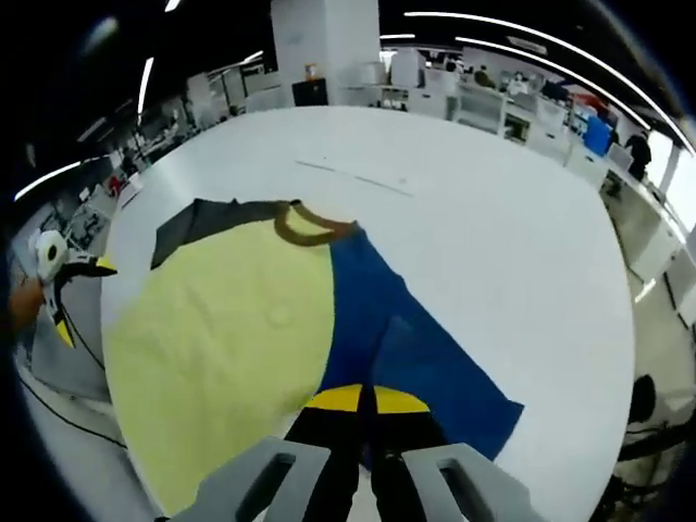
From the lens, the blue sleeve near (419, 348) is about 186 millimetres away.
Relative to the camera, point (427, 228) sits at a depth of 289 millimetres.
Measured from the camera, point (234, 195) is 397 millimetres away.
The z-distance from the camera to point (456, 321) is 206 millimetres.
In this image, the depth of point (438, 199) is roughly 333 millimetres.
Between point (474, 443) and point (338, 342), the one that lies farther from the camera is point (338, 342).
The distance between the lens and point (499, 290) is 222 millimetres.
